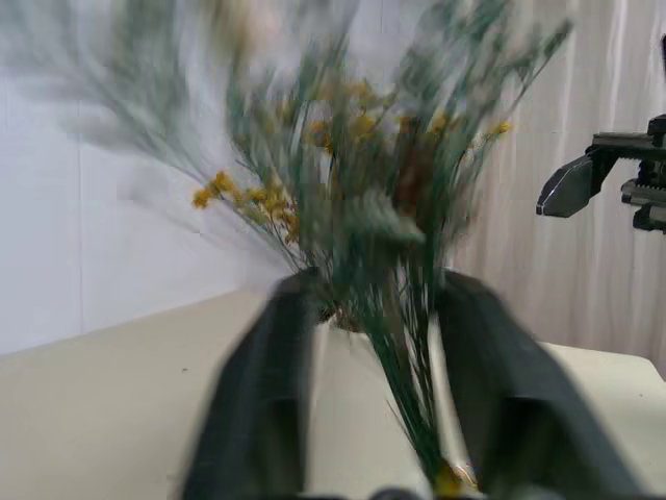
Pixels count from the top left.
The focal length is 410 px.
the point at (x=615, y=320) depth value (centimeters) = 111
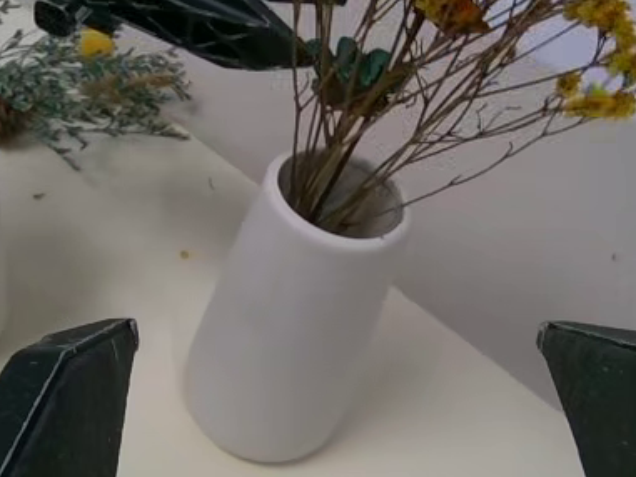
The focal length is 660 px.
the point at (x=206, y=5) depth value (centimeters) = 21
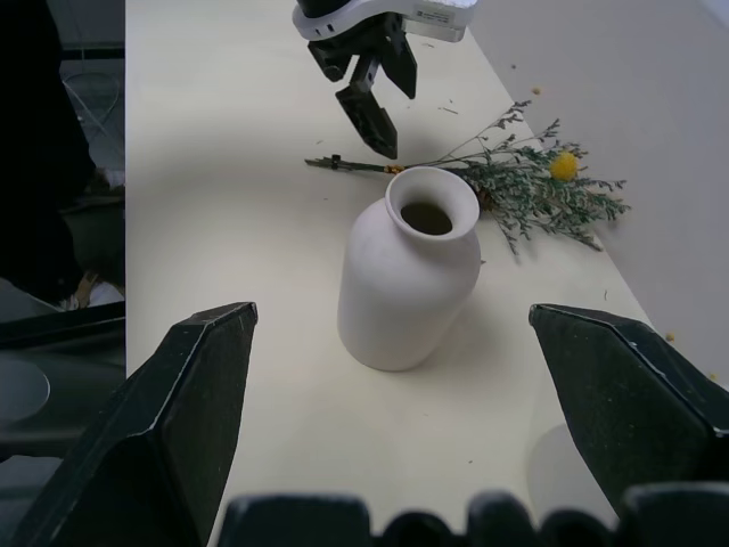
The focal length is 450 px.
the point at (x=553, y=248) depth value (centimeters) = 41
